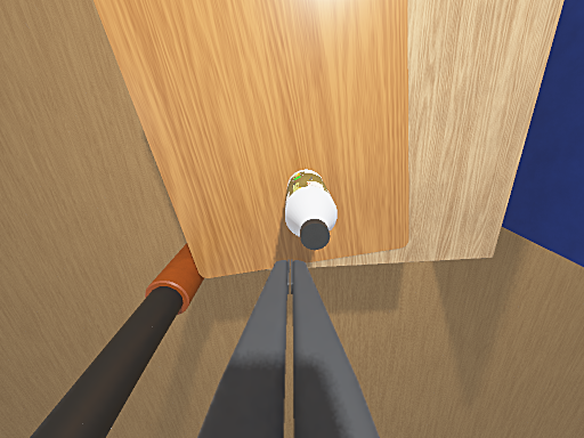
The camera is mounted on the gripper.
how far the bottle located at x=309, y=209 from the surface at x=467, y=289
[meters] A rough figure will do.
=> 1.43 meters
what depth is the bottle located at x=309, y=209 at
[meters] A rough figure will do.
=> 0.27 meters
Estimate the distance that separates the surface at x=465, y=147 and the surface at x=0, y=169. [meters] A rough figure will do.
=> 1.71 meters
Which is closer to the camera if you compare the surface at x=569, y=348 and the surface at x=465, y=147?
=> The surface at x=465, y=147
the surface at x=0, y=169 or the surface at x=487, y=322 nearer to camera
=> The surface at x=0, y=169
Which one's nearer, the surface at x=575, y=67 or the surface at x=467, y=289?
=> The surface at x=575, y=67
